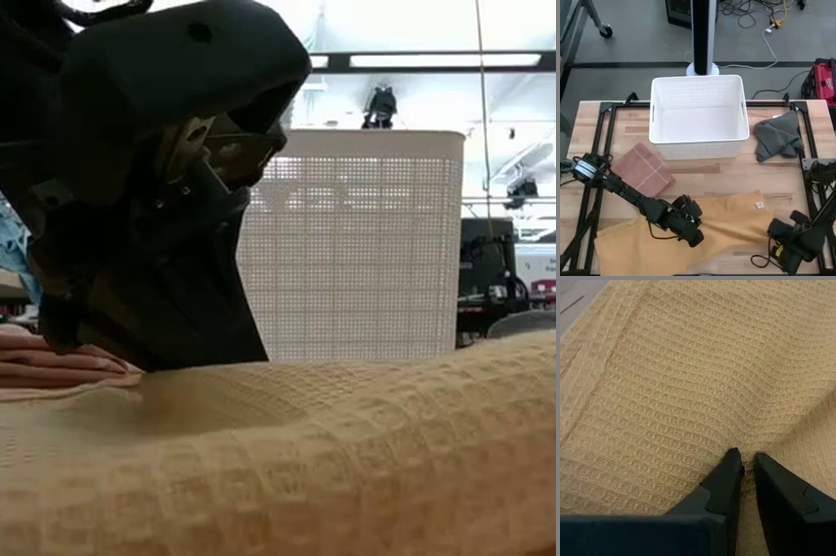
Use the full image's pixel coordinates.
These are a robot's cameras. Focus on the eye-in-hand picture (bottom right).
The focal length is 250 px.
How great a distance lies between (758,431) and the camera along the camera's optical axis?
10.5 centimetres

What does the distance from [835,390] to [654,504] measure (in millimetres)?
99

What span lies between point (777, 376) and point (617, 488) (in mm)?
82

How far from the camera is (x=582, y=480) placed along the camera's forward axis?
0.093 metres

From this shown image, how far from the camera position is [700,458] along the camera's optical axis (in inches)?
3.88

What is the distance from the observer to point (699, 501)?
64mm

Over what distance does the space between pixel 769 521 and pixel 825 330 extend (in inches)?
3.89

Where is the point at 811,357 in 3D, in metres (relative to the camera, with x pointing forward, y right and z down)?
(0.118, 0.056, -0.030)

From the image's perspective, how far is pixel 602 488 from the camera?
0.307 feet

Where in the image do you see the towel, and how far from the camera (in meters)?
[729, 372], 0.107 meters

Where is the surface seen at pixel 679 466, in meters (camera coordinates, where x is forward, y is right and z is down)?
(0.098, -0.007, 0.019)

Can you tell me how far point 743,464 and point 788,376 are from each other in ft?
0.154

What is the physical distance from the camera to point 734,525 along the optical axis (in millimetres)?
75

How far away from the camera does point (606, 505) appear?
0.093 metres

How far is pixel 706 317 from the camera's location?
0.362ft
